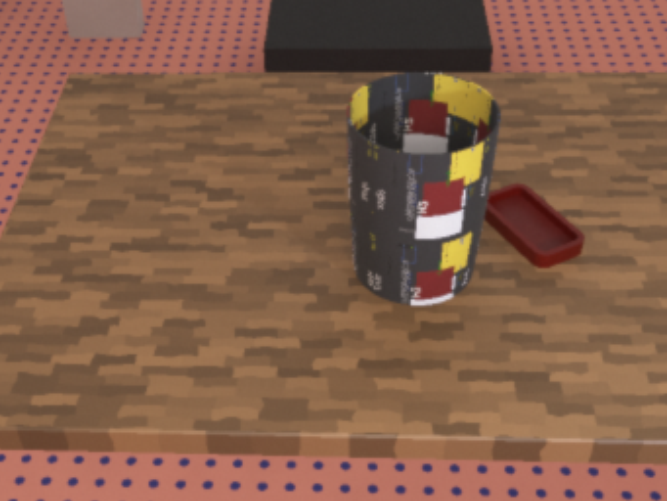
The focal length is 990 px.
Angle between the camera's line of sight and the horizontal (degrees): 41
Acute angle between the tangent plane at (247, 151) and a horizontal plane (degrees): 0
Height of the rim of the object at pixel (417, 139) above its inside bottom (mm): 168
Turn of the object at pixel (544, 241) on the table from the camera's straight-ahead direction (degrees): 28
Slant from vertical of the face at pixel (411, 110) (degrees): 2
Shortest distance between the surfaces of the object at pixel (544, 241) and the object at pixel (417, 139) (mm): 40
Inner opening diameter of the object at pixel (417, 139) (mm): 125
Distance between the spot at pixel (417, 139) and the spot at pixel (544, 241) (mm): 162
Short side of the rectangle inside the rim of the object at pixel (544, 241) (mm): 45
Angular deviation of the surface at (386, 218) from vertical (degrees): 2
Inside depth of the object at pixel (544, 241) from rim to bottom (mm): 11
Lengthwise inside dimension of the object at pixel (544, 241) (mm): 95
